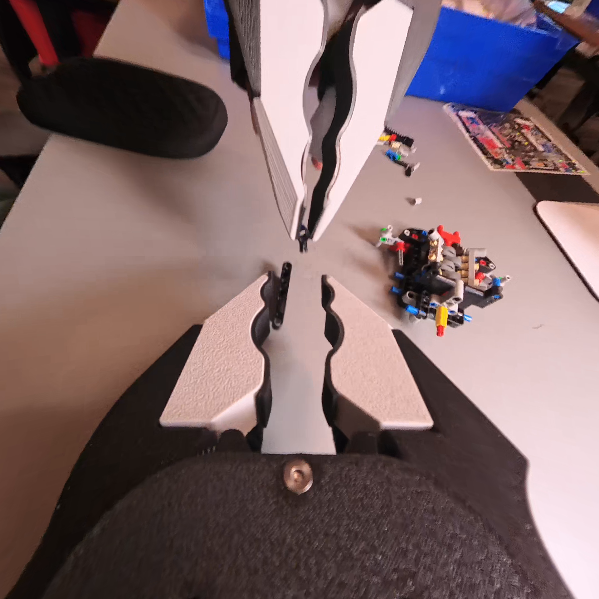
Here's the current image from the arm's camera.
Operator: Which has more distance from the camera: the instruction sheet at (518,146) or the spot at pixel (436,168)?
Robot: The instruction sheet at (518,146) is deeper.
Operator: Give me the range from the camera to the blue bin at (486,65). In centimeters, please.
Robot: 38.2 centimeters.
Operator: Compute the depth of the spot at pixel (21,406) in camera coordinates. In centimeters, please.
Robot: It's roughly 13.9 centimeters from the lens.
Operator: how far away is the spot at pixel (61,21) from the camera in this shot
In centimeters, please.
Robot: The spot at pixel (61,21) sits about 56.5 centimeters away.
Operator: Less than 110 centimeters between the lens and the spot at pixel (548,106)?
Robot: No
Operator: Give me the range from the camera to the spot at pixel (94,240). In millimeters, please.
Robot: Close to 194 millimeters.
